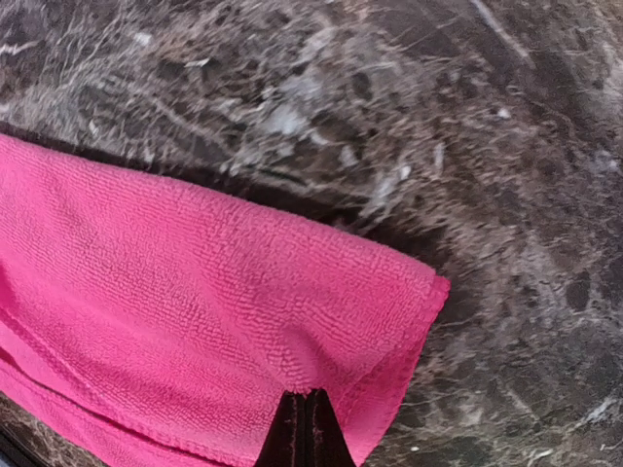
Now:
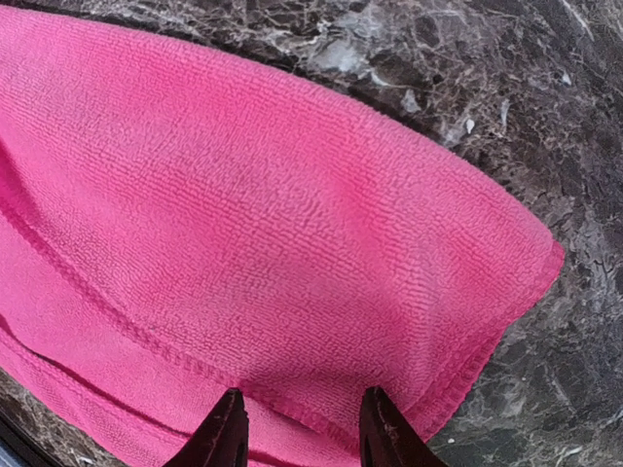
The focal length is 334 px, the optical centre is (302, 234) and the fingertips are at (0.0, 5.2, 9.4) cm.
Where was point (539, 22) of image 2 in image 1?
[475, 61]
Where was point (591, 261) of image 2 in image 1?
[536, 281]
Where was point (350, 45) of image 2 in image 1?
[293, 108]
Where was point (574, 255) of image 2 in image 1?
[517, 278]
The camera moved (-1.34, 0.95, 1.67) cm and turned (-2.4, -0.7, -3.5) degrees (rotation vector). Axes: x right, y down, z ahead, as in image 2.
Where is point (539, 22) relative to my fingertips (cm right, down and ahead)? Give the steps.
In image 1: (475, 61)
Lens distortion: too large to triangulate
Estimated depth ≈ 7.7 cm
Right of the camera ≈ 8.0 cm
Down from the camera ≈ -7.2 cm
From the fingertips = (right, down, depth) - fingertips = (8.0, -7.2, 7.7) - (0.0, 5.2, 9.4) = (8.0, -12.4, -1.7) cm
Between the fingers? no
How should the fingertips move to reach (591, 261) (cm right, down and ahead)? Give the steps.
In image 1: (536, 281)
Lens distortion: too large to triangulate
Estimated depth ≈ 8.7 cm
Right of the camera ≈ 10.2 cm
Down from the camera ≈ 1.0 cm
From the fingertips = (right, down, depth) - fingertips = (10.2, 1.0, 8.7) - (0.0, 5.2, 9.4) = (10.2, -4.2, -0.7) cm
Between the fingers? no
